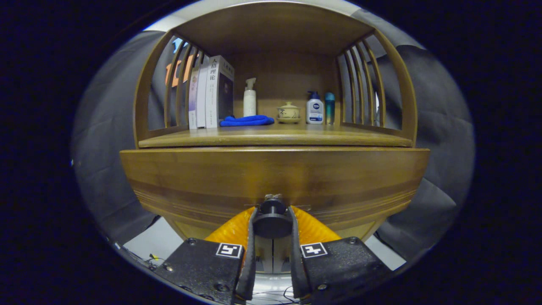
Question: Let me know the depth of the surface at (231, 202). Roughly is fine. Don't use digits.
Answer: Fourteen centimetres

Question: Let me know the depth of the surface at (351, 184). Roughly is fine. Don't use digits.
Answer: Fourteen centimetres

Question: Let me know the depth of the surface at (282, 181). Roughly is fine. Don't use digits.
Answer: Fourteen centimetres

